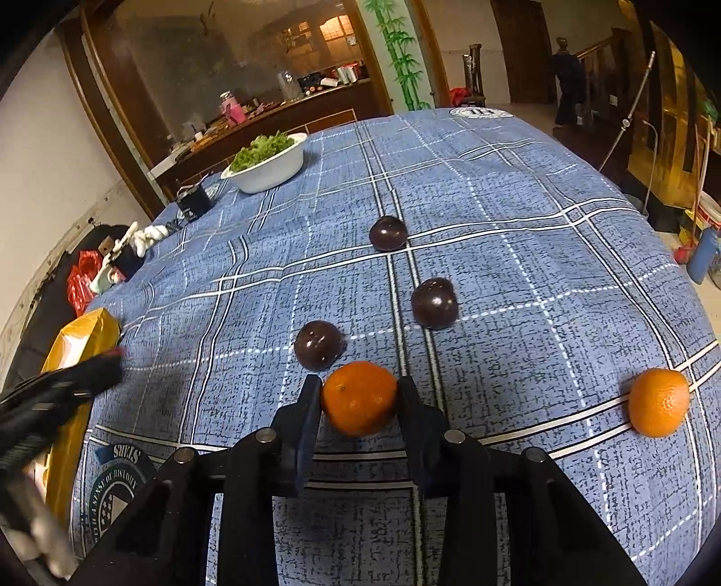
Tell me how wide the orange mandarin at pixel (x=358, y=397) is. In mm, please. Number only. 31
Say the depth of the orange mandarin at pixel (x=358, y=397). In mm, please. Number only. 105
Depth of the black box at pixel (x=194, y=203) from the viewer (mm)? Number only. 397
